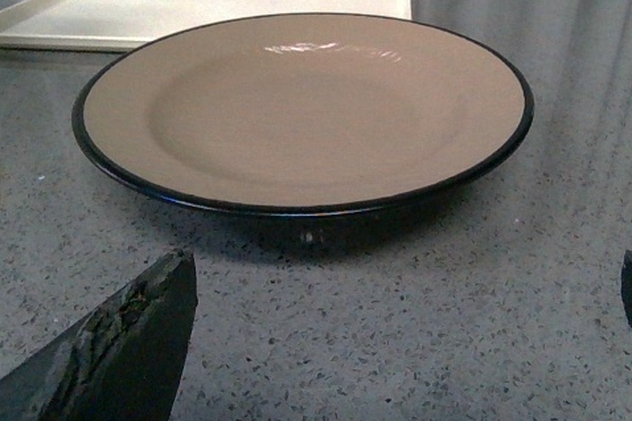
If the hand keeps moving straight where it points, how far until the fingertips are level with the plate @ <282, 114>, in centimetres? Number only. 20.0
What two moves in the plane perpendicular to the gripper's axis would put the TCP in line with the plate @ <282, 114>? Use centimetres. left: 5.1, down: 6.7
